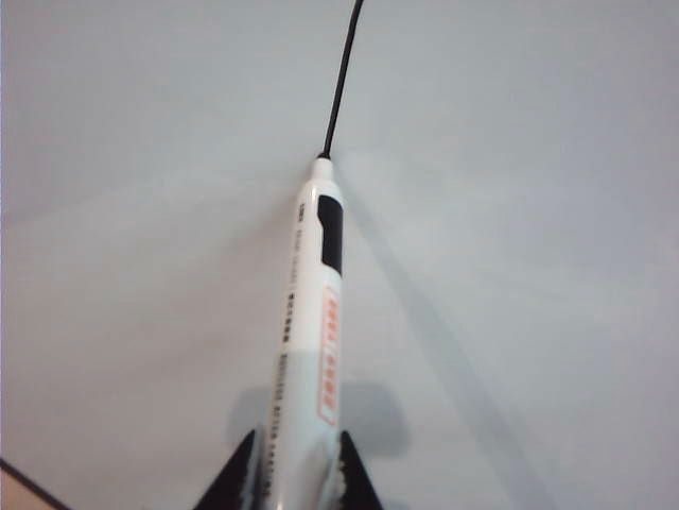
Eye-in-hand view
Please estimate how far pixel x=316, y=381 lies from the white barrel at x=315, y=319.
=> 17 mm
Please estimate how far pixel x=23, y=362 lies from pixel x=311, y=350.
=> 307 mm
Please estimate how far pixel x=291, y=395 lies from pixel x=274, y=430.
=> 8 mm
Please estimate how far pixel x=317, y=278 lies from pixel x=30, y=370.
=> 296 mm
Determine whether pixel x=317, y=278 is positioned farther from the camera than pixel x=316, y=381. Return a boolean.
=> true
